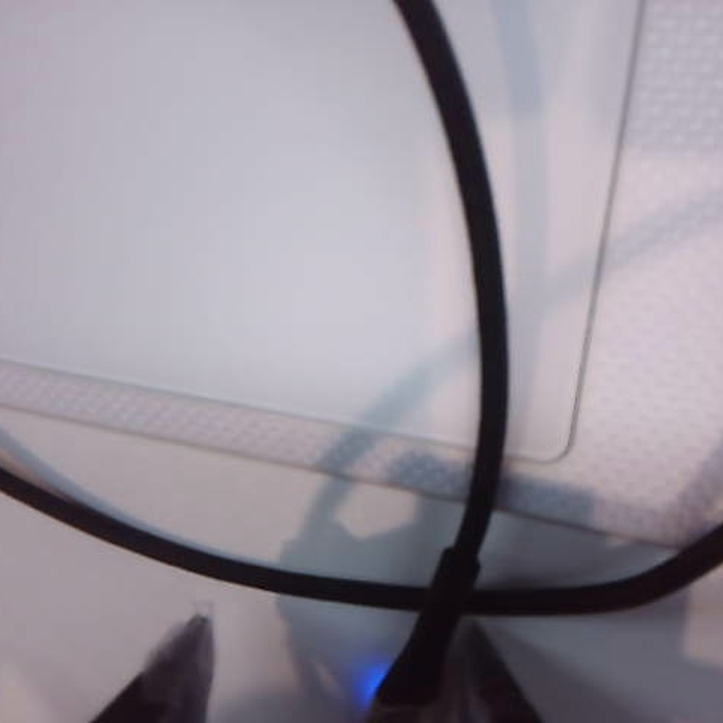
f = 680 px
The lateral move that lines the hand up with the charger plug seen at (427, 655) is 0.5 inches right.
